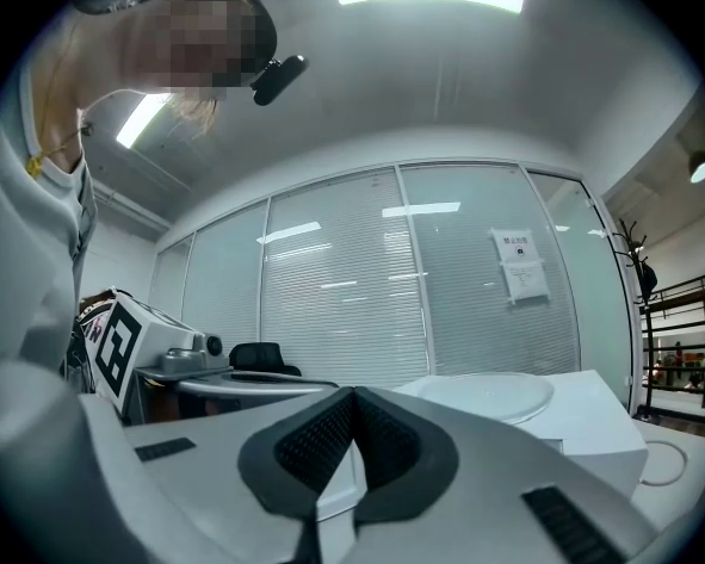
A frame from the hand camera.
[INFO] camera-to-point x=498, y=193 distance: 102 cm
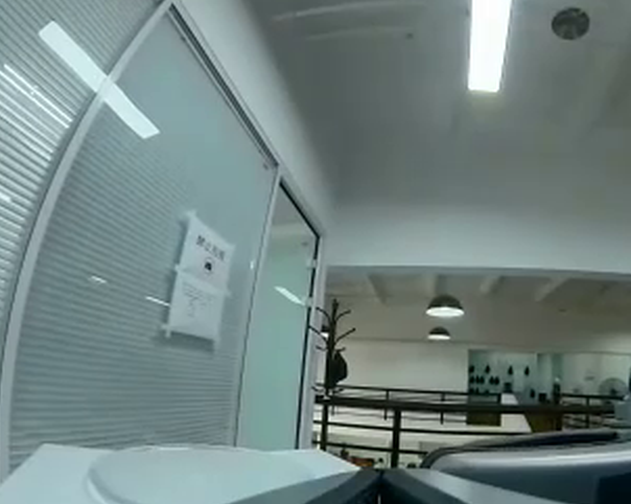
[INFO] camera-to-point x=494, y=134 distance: 269 cm
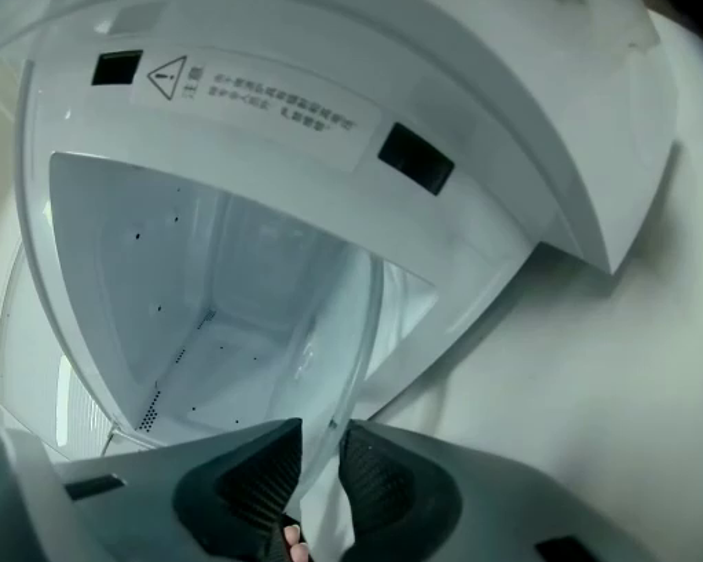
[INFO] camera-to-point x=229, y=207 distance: 26 cm
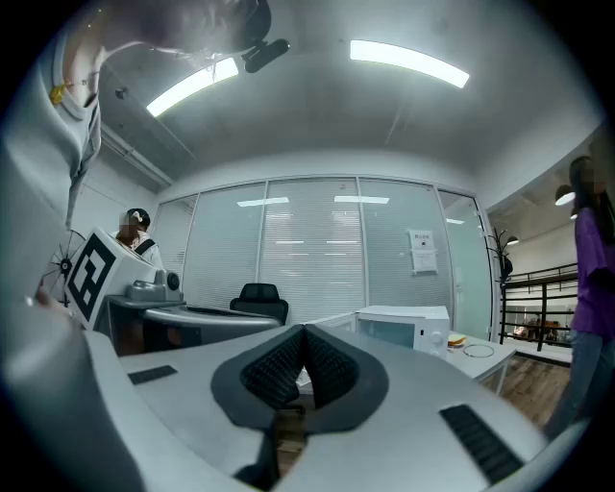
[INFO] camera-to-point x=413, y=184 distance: 149 cm
